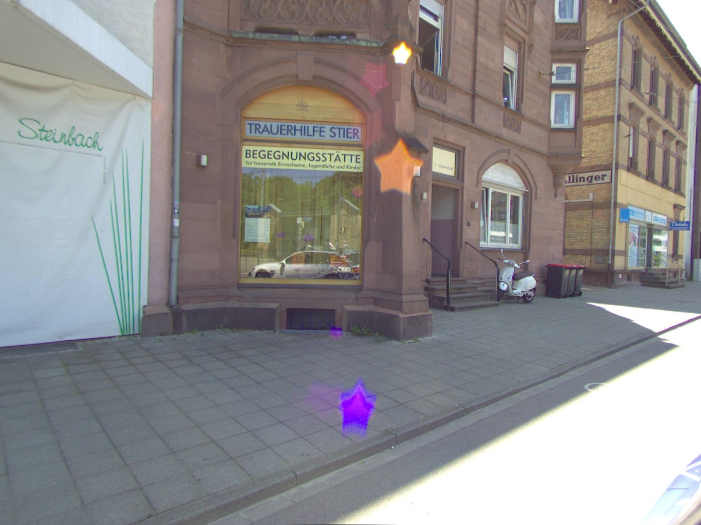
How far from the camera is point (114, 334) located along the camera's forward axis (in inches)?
234

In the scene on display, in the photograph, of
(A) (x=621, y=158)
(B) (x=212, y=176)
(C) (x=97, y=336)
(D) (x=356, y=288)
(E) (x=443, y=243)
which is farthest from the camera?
(A) (x=621, y=158)

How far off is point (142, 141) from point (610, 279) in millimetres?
20260

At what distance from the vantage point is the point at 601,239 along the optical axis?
66.2 feet

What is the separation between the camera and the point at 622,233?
20.0 m

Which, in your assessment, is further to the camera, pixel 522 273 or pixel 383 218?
pixel 522 273

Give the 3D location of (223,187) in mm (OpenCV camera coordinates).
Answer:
(-2052, -1159, 6945)

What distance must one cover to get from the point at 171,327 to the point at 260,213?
226cm

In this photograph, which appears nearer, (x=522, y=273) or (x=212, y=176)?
(x=212, y=176)

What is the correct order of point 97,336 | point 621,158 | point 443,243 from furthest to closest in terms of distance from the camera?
point 621,158
point 443,243
point 97,336

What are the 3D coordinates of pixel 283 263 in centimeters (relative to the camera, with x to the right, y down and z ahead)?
(-121, 2, 783)

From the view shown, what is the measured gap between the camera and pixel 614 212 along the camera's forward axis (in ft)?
64.3

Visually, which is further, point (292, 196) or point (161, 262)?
point (292, 196)

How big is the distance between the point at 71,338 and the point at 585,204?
2128 cm

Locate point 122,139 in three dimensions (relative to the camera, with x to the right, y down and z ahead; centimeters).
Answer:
(-315, -164, 594)

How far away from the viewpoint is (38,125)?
5285 millimetres

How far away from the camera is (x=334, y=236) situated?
7709mm

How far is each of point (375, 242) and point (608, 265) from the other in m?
17.0

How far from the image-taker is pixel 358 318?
707 cm

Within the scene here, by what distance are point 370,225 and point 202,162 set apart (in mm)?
2825

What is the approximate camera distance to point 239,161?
23.3 feet

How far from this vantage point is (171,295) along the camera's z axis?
6.38 metres

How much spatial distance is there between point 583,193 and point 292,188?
1779 cm
